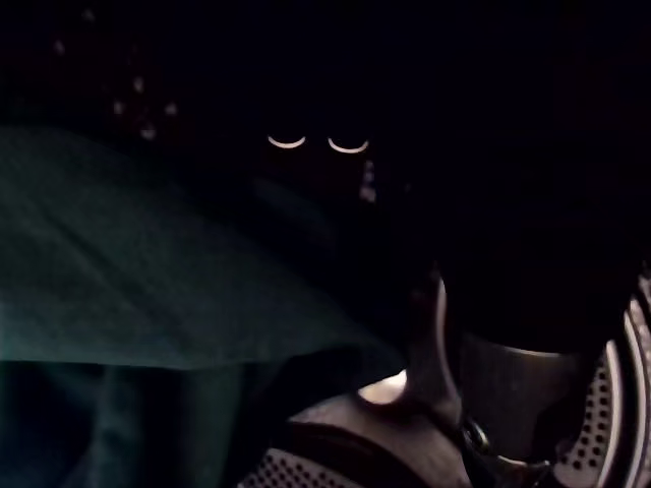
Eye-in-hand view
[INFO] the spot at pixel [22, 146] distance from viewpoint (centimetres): 8.1
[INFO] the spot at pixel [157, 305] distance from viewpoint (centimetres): 8.4
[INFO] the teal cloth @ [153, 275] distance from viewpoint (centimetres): 8.4
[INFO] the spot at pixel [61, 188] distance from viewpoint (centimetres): 8.3
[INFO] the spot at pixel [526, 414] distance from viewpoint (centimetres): 9.1
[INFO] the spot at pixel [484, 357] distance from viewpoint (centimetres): 8.9
